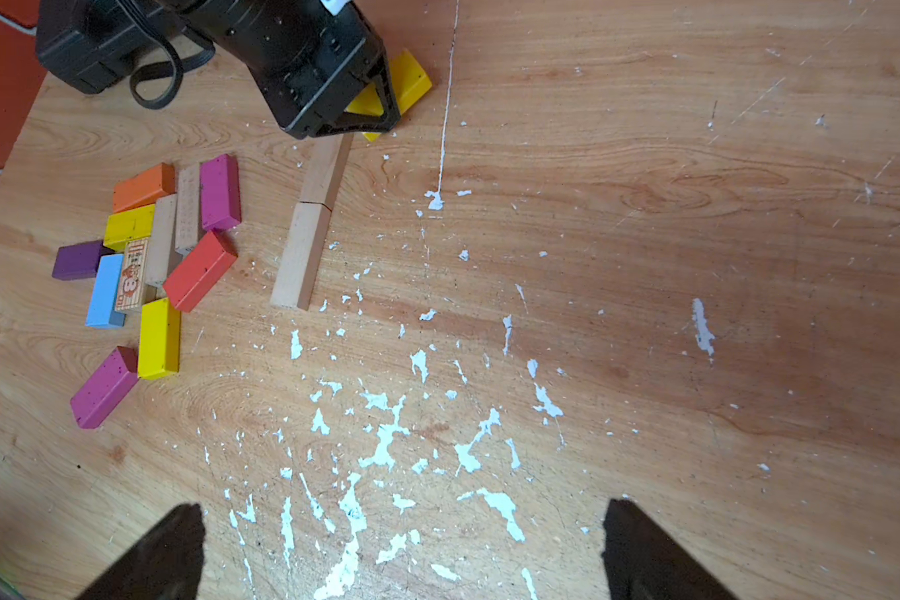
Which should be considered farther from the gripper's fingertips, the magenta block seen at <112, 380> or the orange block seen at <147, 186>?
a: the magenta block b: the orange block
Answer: b
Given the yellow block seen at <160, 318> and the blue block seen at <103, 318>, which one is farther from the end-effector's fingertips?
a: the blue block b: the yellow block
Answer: a
